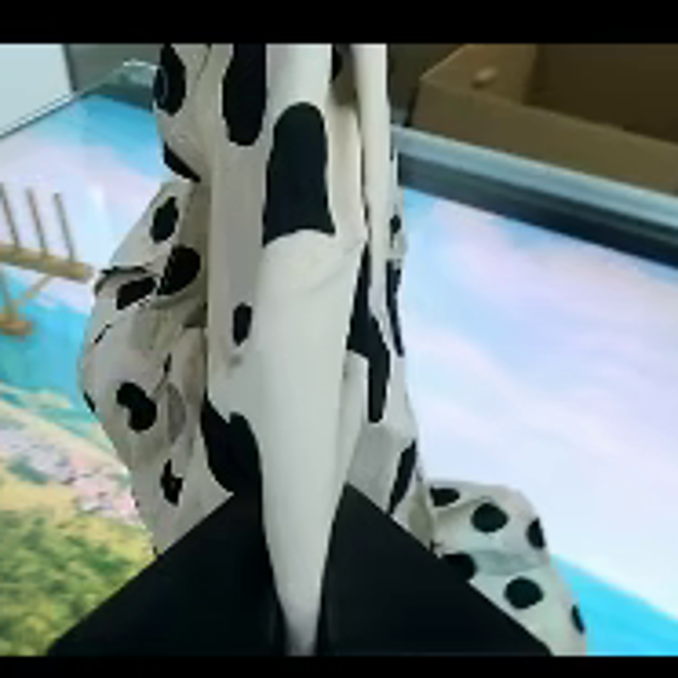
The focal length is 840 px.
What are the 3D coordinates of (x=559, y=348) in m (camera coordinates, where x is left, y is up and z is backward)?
(-0.185, -0.008, -0.715)

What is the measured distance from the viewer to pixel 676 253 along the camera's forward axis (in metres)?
0.826

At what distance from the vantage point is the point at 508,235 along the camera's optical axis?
852 millimetres

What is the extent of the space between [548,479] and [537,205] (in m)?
0.374

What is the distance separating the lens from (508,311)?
754 millimetres

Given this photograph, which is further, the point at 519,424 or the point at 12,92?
the point at 12,92

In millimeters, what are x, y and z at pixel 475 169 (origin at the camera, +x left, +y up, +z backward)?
(-145, 180, -917)

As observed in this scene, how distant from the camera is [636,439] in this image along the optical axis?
2.080ft

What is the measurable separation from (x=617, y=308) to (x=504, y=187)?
20.8 cm

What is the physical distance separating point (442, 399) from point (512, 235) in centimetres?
25.0

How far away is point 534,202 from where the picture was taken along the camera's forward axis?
0.889 meters

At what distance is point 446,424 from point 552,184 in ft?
1.173

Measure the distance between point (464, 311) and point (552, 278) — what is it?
0.097 m

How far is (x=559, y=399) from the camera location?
66.7cm

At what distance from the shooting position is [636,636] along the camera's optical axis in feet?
1.680

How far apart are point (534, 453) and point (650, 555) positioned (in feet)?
0.357

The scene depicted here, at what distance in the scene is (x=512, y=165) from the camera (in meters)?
0.919

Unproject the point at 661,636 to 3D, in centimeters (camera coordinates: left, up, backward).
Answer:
(-19.6, -18.1, -51.1)

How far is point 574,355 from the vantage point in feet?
2.322

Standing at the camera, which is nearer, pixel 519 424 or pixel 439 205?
pixel 519 424
